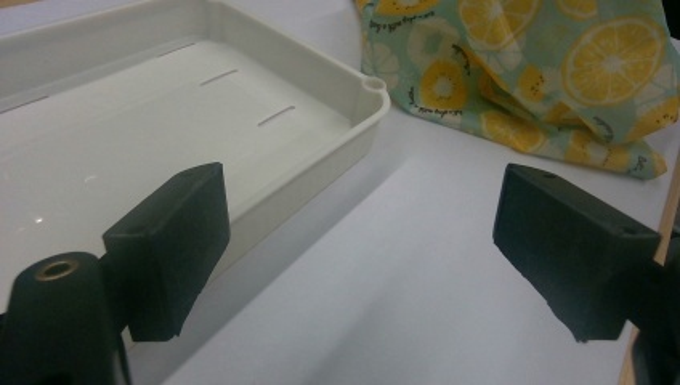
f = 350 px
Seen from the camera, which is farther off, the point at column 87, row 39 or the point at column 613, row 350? The point at column 87, row 39.
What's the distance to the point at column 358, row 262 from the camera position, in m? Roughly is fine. 0.19 m.
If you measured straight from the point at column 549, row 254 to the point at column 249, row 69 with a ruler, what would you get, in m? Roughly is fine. 0.26 m.
